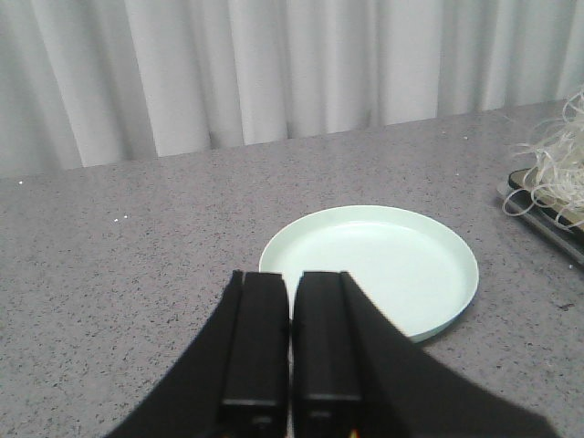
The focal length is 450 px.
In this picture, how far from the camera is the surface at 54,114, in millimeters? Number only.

695

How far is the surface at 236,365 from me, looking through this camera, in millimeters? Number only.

79

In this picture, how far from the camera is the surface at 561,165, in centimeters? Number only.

42

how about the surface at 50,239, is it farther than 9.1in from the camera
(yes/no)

Yes

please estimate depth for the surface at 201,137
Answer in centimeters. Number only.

72

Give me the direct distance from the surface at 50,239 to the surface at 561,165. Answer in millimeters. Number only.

535

